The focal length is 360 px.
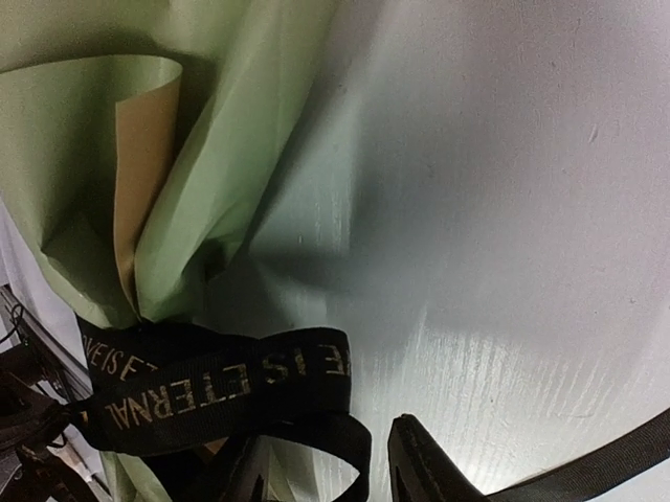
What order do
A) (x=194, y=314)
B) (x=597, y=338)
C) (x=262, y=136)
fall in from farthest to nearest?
(x=194, y=314)
(x=597, y=338)
(x=262, y=136)

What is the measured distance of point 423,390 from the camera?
124mm

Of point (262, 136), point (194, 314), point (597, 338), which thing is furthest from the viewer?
point (194, 314)

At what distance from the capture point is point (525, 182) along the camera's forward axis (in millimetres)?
88

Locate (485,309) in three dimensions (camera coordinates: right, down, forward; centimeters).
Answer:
(4.9, 1.8, 10.4)

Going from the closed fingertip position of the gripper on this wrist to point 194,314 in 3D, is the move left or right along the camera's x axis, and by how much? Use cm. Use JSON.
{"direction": "left", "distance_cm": 4.9}

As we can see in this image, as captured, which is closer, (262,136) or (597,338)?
(262,136)

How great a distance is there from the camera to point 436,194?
0.101 meters

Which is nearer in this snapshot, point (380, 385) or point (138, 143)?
point (138, 143)

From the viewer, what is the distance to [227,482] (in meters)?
0.063

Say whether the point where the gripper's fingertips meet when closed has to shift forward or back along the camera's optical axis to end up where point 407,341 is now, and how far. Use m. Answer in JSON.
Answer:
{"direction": "forward", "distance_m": 0.027}

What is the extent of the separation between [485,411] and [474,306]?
4.3 cm

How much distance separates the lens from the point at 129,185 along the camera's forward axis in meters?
0.081

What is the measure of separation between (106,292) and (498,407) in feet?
0.457

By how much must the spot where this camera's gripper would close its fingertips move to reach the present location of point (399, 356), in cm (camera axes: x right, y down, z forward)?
(2.4, -1.4, 3.1)

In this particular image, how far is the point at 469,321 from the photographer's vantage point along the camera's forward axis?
10.8 cm

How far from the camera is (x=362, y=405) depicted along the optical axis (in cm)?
14.0

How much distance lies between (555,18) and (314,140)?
8.3 centimetres

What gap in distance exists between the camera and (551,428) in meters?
0.103

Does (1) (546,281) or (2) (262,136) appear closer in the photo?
(2) (262,136)

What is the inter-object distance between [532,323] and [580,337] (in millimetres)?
17

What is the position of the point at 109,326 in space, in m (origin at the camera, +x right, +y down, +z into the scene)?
(-0.075, 0.026, 0.106)

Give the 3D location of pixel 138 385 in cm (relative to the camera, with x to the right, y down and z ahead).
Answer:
(-5.5, 3.9, 9.1)

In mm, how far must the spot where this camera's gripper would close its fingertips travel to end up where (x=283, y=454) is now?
112

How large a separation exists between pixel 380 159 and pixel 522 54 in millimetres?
53

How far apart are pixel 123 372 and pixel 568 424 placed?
0.153 meters

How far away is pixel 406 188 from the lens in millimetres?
105
